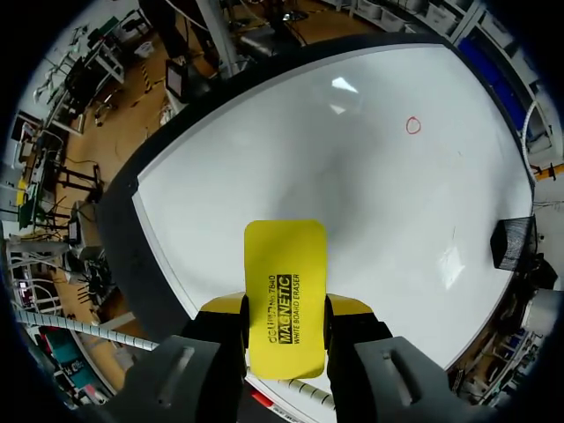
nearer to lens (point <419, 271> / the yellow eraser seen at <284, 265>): the yellow eraser seen at <284, 265>
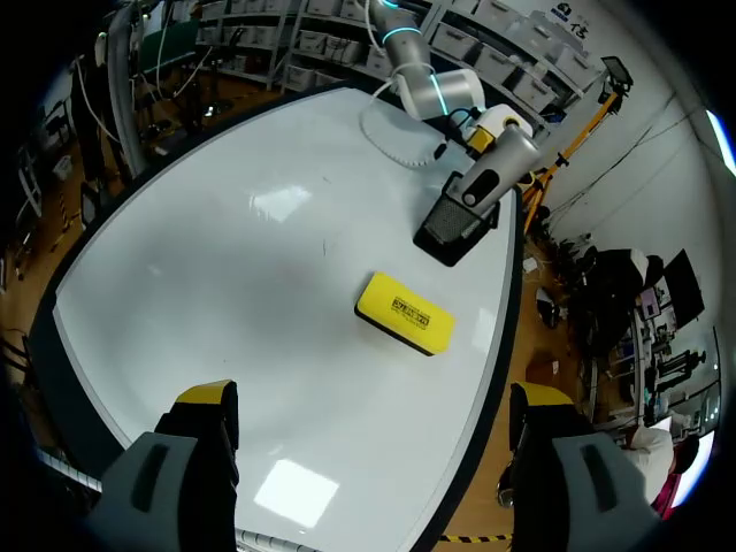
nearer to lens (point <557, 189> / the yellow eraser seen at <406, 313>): the yellow eraser seen at <406, 313>
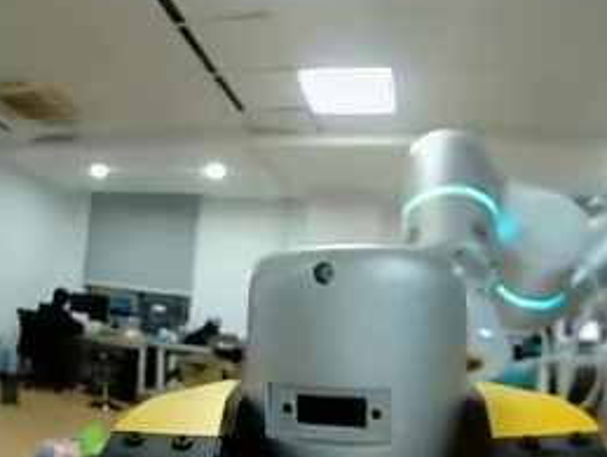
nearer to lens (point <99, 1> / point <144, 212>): point <99, 1>
